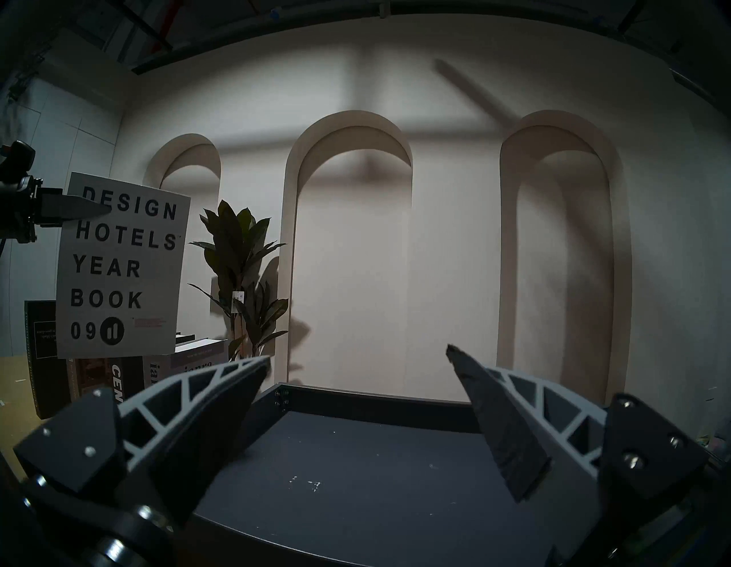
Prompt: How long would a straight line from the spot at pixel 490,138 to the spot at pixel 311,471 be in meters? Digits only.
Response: 1.77

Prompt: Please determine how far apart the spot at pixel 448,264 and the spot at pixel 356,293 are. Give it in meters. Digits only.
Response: 0.61

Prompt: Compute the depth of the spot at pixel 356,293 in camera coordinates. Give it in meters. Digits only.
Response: 1.80

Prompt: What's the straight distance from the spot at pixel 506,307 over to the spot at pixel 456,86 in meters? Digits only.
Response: 1.38

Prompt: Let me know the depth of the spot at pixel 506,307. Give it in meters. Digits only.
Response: 1.63

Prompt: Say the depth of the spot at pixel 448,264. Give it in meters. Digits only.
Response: 1.52

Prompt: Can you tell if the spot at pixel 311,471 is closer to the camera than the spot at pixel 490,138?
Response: Yes.

